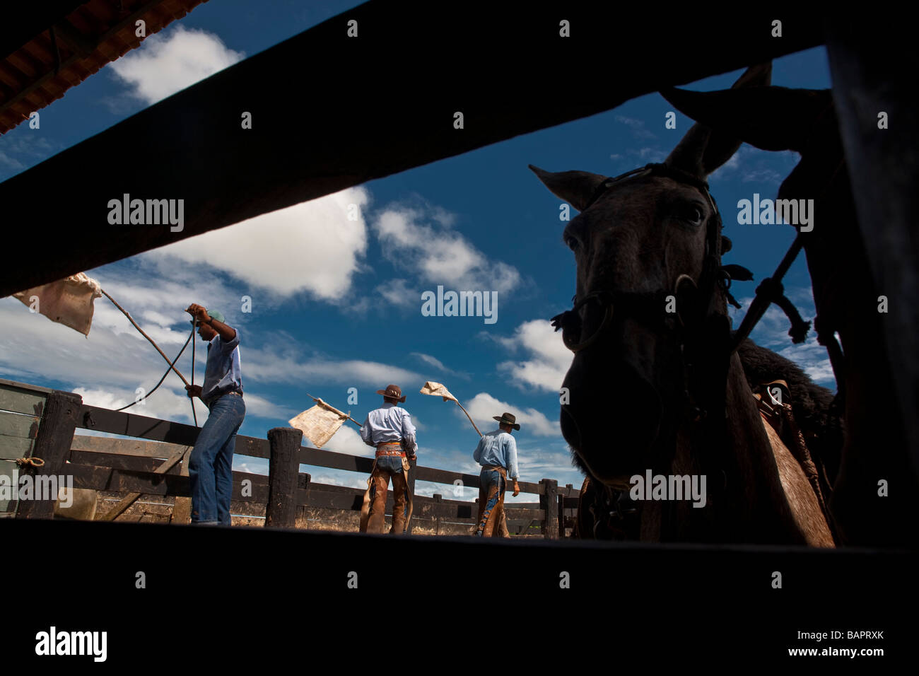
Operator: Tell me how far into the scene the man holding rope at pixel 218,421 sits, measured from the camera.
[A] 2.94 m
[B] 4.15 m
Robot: [B] 4.15 m
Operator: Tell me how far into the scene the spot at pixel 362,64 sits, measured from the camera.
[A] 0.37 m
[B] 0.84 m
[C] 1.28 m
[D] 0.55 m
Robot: [C] 1.28 m
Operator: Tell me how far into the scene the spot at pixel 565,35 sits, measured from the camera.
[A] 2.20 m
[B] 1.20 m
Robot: [B] 1.20 m
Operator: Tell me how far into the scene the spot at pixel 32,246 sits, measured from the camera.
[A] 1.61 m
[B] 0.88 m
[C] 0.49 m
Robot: [A] 1.61 m
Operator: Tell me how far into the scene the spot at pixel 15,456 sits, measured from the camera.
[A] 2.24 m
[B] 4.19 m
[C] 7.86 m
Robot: [B] 4.19 m
